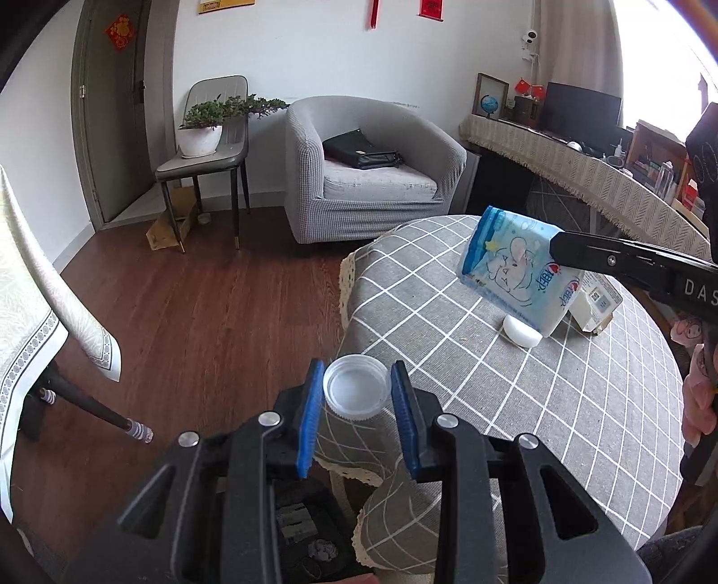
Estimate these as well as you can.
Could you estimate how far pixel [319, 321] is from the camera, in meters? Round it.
0.91

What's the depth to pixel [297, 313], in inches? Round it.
37

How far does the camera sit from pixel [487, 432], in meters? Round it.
0.14

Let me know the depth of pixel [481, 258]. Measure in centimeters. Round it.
16

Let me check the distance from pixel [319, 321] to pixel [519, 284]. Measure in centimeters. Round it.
80

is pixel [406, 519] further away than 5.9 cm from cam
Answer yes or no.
Yes.

